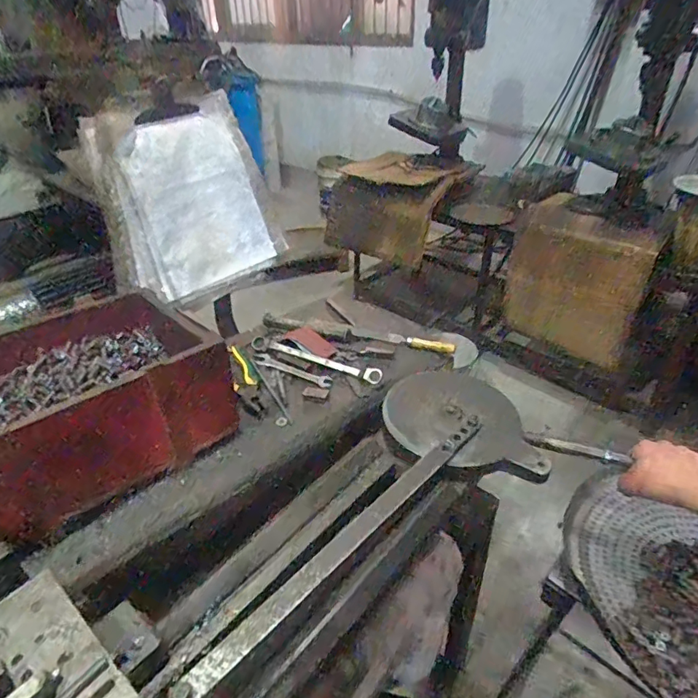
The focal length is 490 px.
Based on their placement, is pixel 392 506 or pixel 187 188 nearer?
pixel 392 506

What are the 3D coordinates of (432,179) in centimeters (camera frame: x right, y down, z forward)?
(15.0, -30.6, 89.0)

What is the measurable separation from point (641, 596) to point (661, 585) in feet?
0.128

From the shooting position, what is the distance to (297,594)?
477 mm

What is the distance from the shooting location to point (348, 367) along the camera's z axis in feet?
2.795

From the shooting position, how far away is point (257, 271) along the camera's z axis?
97.7 centimetres

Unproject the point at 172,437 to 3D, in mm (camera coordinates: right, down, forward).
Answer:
(-251, 126, 704)

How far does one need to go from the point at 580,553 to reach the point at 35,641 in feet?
2.207

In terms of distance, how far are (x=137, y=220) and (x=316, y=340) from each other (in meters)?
0.370

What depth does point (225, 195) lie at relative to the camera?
0.961m

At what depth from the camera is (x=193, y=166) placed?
924mm

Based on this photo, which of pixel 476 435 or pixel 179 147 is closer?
pixel 476 435

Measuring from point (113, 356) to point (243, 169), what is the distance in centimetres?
46.2

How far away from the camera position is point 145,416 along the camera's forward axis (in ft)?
2.285

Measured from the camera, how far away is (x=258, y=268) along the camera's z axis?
0.979 metres

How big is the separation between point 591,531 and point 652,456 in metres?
0.203

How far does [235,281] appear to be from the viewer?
0.961 m

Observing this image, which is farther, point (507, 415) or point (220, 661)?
point (507, 415)

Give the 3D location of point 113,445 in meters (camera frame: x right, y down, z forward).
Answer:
(-0.319, 0.130, 0.669)

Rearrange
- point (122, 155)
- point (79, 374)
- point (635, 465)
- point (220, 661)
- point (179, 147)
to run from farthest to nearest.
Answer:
point (179, 147)
point (122, 155)
point (79, 374)
point (635, 465)
point (220, 661)

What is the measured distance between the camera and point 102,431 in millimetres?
667

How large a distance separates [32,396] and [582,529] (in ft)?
2.658

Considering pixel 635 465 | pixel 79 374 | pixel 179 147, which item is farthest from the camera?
pixel 179 147
